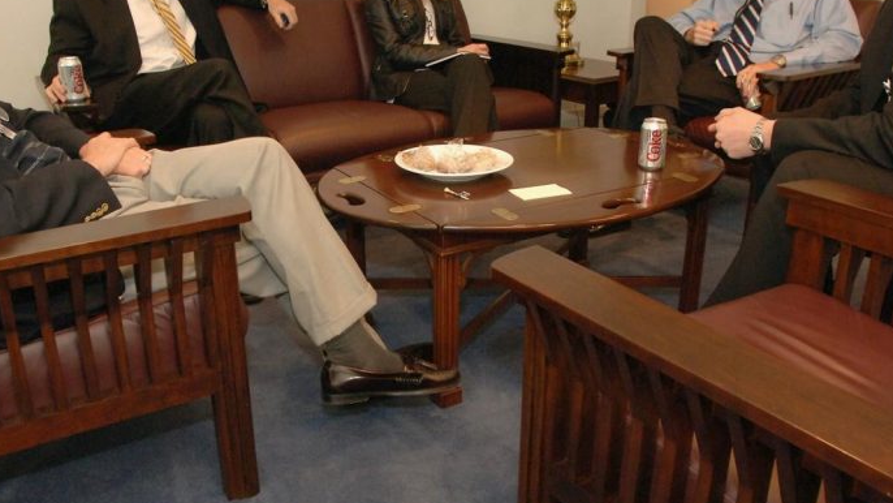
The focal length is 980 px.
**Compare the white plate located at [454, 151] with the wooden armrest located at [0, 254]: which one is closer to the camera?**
wooden armrest

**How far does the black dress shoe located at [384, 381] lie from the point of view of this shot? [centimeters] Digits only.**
198.2

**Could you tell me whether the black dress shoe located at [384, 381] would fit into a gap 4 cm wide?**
no

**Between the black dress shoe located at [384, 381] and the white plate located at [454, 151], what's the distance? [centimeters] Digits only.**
64.1

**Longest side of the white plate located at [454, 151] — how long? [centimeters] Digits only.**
28.4

